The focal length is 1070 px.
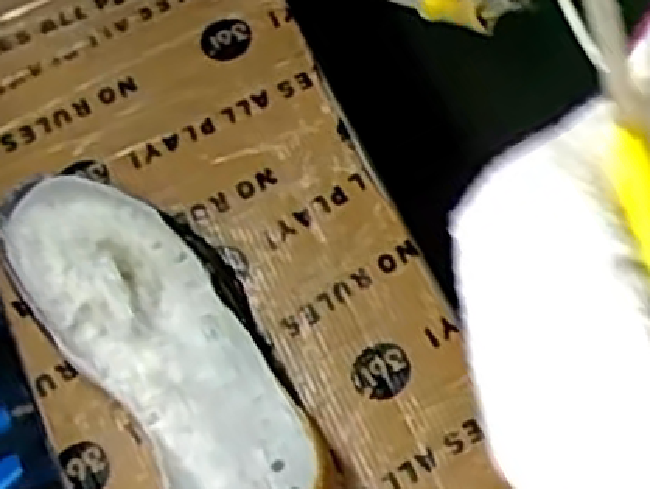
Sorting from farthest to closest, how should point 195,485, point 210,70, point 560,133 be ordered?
point 210,70
point 195,485
point 560,133

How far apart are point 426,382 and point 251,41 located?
26.8cm

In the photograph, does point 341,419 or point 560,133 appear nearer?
point 560,133

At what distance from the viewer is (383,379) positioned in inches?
24.17

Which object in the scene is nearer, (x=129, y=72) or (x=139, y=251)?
(x=139, y=251)

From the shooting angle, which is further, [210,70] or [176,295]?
[210,70]

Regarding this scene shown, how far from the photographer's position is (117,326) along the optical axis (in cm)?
61.2

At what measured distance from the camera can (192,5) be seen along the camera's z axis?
0.76m

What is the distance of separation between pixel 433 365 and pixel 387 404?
0.03m

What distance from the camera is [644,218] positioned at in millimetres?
218

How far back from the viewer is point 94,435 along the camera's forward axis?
63.2 centimetres

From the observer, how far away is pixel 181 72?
2.402 feet

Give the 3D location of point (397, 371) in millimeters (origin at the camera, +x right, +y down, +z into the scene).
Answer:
(42, 73, 615)

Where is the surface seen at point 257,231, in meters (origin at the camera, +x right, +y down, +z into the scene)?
(-0.040, -0.008, 0.670)

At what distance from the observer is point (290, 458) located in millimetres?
582

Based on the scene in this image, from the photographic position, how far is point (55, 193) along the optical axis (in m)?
0.64

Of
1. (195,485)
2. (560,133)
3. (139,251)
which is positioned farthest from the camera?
(139,251)

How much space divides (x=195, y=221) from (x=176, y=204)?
16 millimetres

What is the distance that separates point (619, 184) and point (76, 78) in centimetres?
58.0

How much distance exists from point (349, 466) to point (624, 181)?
1.337ft

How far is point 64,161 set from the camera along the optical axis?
2.335 feet

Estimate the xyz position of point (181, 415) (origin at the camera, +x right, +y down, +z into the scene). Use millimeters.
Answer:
(-75, 90, 589)

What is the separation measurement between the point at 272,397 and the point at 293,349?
0.144 ft
